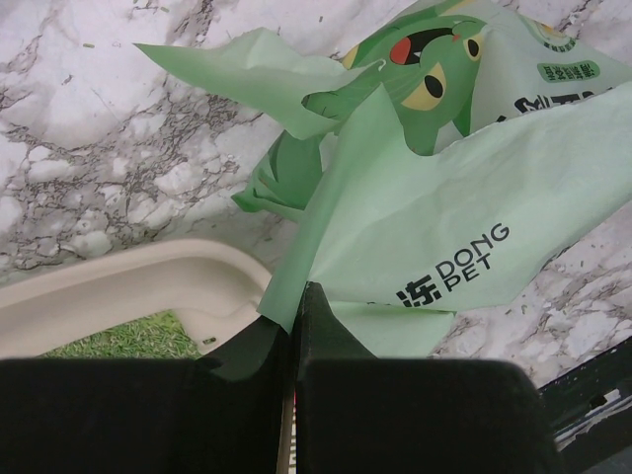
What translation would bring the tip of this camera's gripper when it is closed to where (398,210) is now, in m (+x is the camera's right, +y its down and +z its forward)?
(0.039, -0.031, 0.007)

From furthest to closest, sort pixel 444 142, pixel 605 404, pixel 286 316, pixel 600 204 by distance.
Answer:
1. pixel 605 404
2. pixel 444 142
3. pixel 600 204
4. pixel 286 316

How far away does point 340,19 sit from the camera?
0.30 m

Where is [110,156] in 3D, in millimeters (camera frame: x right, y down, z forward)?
(-169, -69, 309)

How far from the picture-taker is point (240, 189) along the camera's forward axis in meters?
0.33

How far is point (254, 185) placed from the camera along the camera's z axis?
30.1 centimetres

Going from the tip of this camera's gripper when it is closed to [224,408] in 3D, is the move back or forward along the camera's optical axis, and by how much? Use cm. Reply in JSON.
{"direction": "back", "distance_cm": 10.6}

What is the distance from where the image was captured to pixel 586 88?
18.6 centimetres

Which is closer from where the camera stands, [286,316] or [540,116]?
[286,316]

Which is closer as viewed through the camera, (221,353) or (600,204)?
(221,353)

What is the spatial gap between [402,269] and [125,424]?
0.13m

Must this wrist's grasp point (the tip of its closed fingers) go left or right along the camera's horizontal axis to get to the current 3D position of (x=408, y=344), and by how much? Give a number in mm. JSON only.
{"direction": "right", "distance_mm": 43}

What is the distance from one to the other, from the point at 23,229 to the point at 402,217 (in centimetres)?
32.3

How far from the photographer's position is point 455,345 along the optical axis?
0.38m

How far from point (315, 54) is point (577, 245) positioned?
0.30m

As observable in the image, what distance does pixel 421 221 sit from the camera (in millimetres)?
153

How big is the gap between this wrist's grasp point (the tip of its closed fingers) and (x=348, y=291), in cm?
1.8

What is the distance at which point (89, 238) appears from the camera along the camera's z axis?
32.4 cm

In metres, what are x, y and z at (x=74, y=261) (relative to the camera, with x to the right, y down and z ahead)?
(-0.209, 0.016, 0.328)

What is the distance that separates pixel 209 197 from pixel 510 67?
237 mm

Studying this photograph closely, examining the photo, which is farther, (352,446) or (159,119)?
(159,119)

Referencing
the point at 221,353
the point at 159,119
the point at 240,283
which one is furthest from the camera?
the point at 159,119

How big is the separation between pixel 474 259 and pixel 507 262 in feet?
0.05

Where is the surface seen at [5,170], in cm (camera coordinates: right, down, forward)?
(-25.0, -5.7, 30.5)

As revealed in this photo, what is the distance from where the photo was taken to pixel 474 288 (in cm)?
15.2

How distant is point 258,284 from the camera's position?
9.88 inches

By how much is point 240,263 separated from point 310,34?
0.19 m
